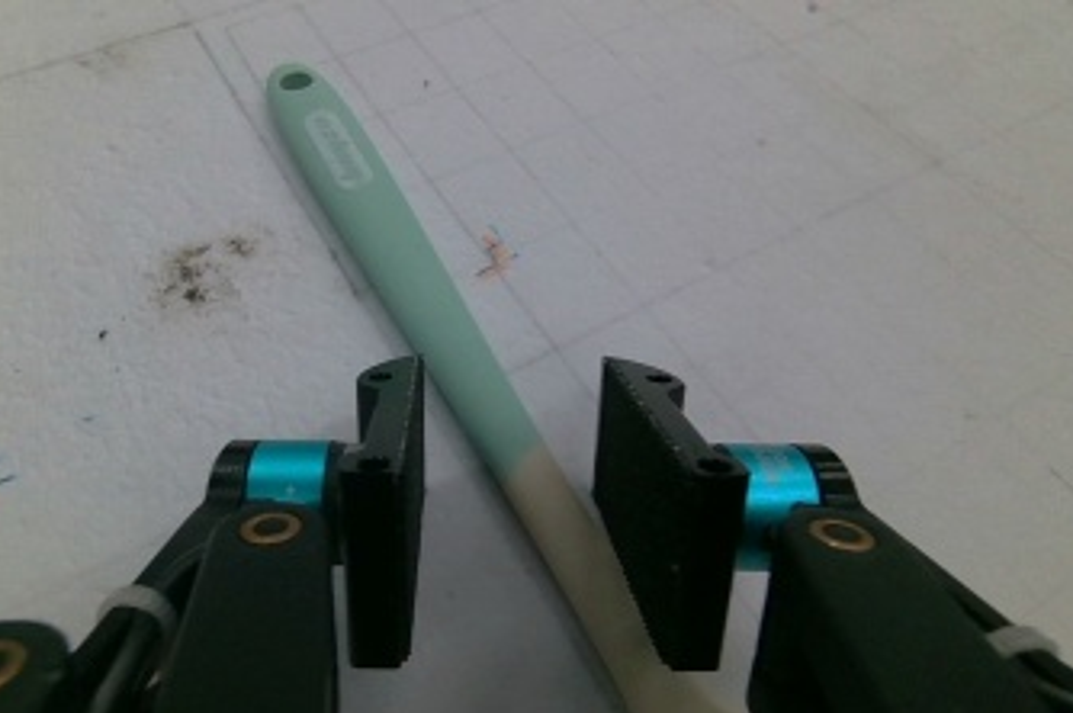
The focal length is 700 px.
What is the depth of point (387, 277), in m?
0.128
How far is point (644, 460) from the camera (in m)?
0.081
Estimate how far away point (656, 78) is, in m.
0.165
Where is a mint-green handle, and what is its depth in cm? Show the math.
Location: (348, 181)
Edges: (374, 283), (431, 247)
Apparent size = √((431 - 374)² + (283 - 247)²) = 67 px
True size ≈ 1.3 cm
Distance = focal length × true size / apparent size = 700 × 1.3 / 67 = 13.6 cm
